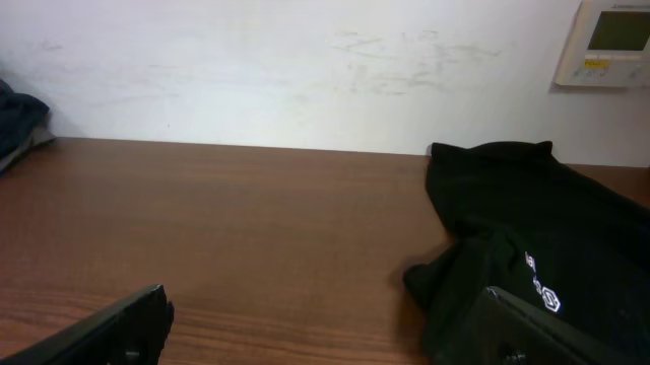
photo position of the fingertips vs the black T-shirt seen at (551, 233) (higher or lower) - Lower.
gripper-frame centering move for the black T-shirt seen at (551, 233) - 27 cm to the right, 15 cm down.
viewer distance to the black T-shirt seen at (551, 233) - 39 cm.
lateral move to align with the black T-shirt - 27 cm to the right.
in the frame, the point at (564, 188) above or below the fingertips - Above.
